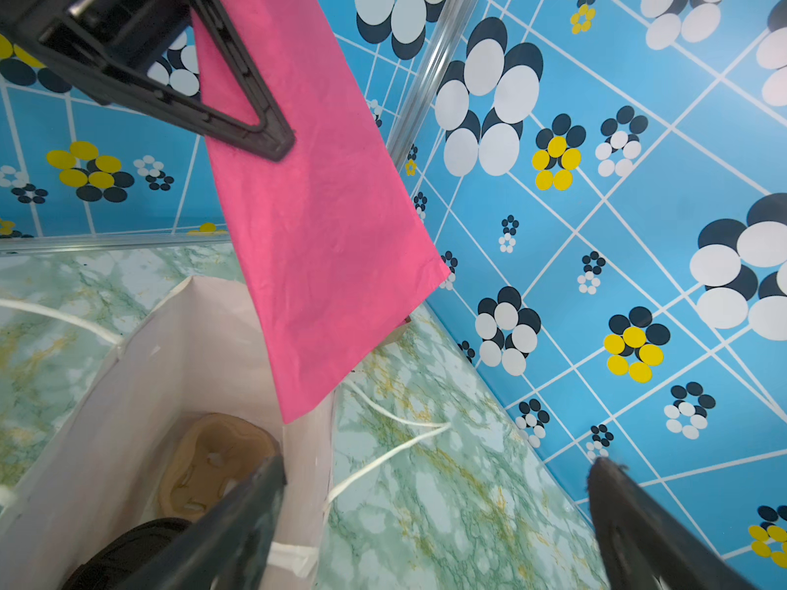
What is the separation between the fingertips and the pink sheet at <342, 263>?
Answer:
Distance is 4.9 inches.
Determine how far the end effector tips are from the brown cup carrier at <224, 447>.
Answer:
Approximately 15.7 inches.
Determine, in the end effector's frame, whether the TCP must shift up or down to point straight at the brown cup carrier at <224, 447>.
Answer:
Move the gripper down.
